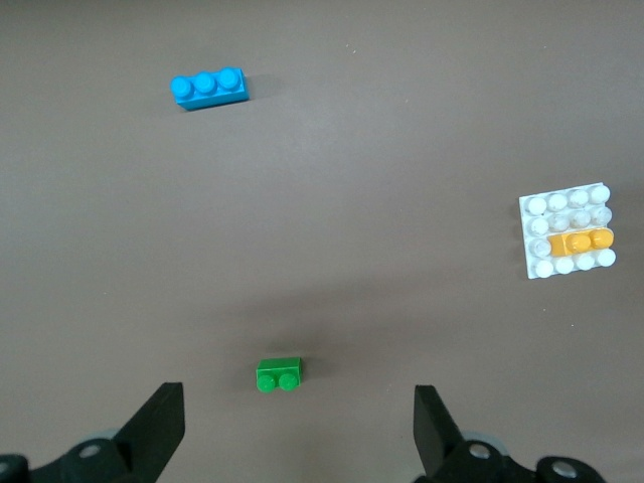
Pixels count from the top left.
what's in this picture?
a plain grey-brown surface with a blue toy brick, a green toy brick and a white studded plate holding a yellow-orange brick, with two black gripper fingers at the bottom edge.
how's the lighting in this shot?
it's fairly soft and a bit dim, with faint shadows on the surface.
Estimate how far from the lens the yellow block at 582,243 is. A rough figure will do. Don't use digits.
Fifty-four centimetres.
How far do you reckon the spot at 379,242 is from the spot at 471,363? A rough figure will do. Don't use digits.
Twenty-four centimetres.
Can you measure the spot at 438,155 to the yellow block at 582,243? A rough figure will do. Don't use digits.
Twenty-three centimetres.
